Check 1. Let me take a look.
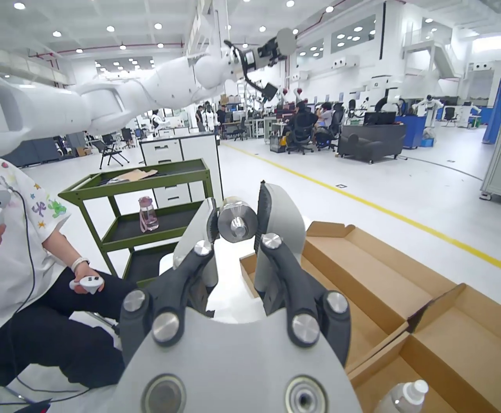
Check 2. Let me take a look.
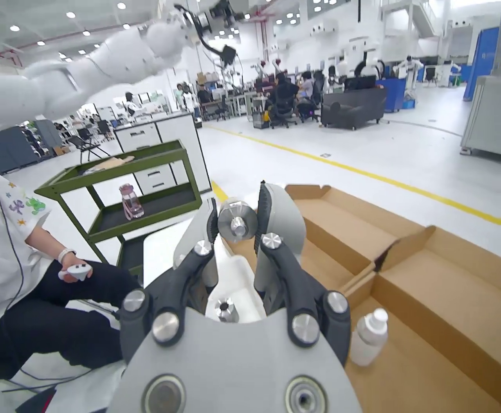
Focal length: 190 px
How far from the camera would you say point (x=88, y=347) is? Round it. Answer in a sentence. That's 0.5 meters.
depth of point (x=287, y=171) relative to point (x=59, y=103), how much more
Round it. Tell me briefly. Close to 1.8 meters.
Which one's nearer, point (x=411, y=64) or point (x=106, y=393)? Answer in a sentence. Point (x=106, y=393) sits closer.
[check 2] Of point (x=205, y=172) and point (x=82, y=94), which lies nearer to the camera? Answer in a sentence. That would be point (x=82, y=94).
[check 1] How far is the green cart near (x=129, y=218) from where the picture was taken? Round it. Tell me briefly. Approximately 1.3 meters.
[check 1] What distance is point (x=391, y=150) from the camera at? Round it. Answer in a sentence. I'd estimate 3.0 meters.
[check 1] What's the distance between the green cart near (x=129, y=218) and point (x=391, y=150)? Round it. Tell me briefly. Around 3.8 meters, point to point.
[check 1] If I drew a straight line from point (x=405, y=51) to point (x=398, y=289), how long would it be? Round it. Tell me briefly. Best guess: 6.5 meters.
